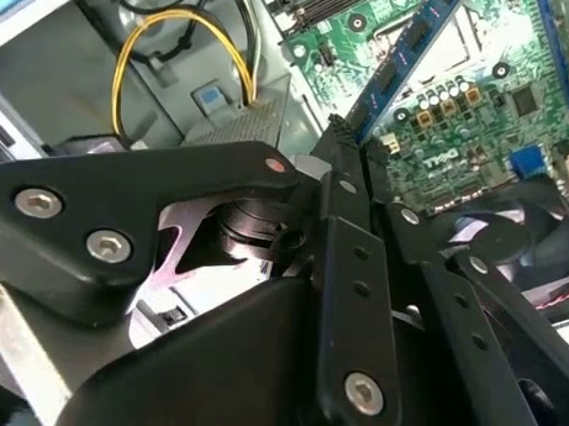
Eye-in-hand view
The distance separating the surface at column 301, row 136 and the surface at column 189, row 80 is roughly 0.092 metres.
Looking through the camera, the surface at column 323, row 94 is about 0.346 metres away.
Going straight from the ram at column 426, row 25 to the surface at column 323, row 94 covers 0.198 metres.
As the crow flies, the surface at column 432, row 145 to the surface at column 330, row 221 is 0.286 metres.
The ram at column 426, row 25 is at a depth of 0.150 metres.
